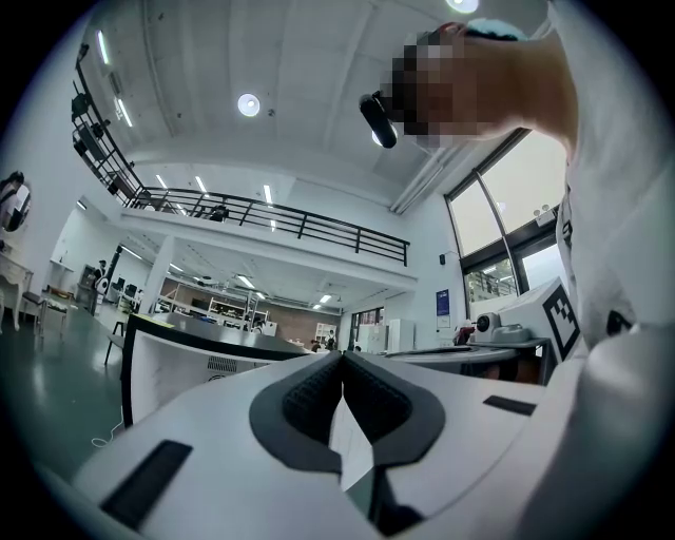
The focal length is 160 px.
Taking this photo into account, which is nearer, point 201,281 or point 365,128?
point 201,281

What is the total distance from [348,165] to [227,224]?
9.911 ft

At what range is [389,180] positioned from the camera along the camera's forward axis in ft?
12.307

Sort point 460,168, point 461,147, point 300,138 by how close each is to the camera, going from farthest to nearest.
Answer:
1. point 300,138
2. point 460,168
3. point 461,147

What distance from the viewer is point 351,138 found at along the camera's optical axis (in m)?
2.888

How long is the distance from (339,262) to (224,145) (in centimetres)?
413.6

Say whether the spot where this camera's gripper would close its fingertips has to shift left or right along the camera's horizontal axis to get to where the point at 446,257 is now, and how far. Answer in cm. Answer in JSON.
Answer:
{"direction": "right", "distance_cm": 195.0}

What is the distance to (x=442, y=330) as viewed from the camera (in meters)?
2.351

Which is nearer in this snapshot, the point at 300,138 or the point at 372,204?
the point at 300,138

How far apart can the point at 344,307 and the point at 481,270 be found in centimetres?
462.2

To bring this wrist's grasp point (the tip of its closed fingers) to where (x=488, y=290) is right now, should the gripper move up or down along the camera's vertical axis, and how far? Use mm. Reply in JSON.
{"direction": "down", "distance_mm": 242}

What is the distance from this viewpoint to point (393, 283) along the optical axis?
323.4cm

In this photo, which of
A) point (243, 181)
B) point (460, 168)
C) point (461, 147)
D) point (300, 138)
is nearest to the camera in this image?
point (461, 147)

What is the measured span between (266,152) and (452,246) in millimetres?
4618

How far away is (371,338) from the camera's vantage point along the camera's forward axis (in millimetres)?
3562

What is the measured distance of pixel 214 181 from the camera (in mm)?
3452

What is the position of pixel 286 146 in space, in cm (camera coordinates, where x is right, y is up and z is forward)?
(-128.5, 300.0, 307.8)

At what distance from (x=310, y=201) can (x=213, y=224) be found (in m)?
2.095

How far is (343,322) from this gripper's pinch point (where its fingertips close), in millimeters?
6177

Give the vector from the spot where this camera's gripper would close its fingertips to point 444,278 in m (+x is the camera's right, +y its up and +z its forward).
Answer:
(1.867, -0.056, 2.487)

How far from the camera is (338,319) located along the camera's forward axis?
240.65 inches

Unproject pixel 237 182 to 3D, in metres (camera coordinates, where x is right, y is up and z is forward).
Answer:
(-2.815, 2.465, 3.585)

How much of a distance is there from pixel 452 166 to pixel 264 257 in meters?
4.117

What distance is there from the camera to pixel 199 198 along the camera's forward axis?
2.722 metres

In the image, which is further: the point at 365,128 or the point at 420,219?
the point at 420,219

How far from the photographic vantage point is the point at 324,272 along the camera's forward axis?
3105 millimetres

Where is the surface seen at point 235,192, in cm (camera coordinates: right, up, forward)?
(-300.4, 230.6, 380.3)
